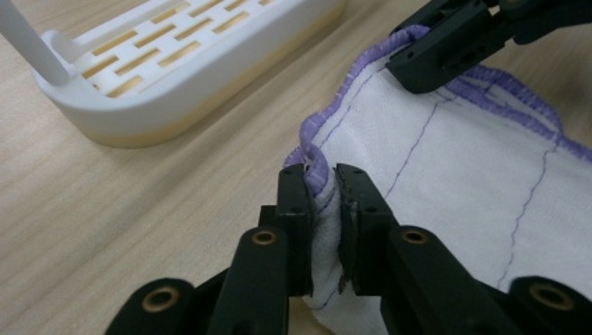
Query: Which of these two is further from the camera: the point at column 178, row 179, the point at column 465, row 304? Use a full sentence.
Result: Checking the point at column 178, row 179 against the point at column 465, row 304, the farther from the camera turns out to be the point at column 178, row 179.
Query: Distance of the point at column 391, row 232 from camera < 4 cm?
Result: no
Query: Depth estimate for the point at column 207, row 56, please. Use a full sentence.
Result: The distance between the lens and the point at column 207, row 56 is 12.1 cm.
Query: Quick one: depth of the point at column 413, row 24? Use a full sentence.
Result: In camera coordinates, the point at column 413, row 24 has a depth of 12.8 cm.
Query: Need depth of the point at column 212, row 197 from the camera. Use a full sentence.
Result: Relative to the camera, the point at column 212, row 197 sits at a depth of 11.8 cm.
